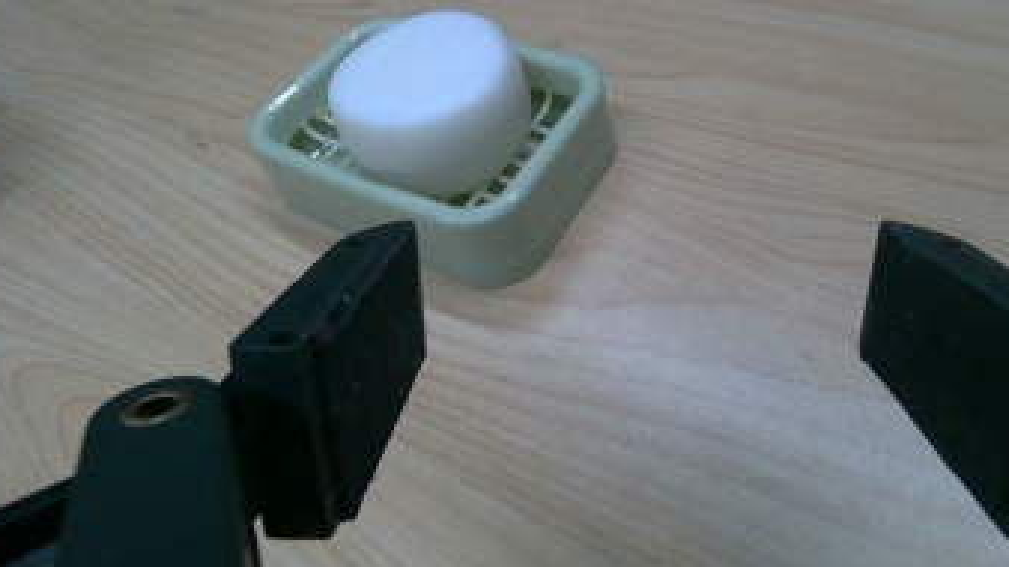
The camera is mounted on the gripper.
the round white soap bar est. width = 6.2 centimeters.
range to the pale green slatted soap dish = 19.8 centimeters.
